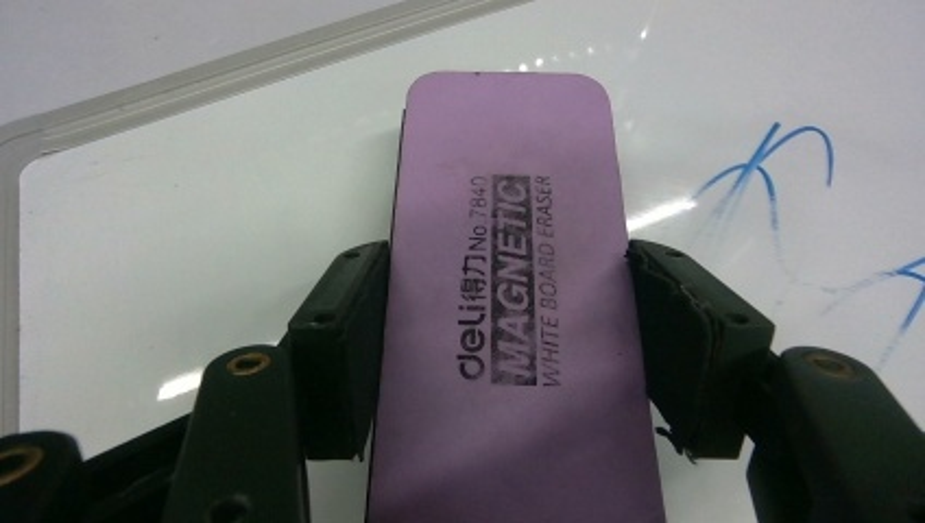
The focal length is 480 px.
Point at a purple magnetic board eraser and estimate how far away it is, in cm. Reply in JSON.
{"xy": [515, 441], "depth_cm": 7.7}
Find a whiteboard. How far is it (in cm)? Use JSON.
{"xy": [190, 216], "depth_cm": 14.0}
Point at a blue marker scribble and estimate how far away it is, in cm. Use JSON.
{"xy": [906, 271], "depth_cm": 12.4}
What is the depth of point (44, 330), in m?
0.128
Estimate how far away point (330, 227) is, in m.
0.137
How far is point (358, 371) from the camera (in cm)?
7.3
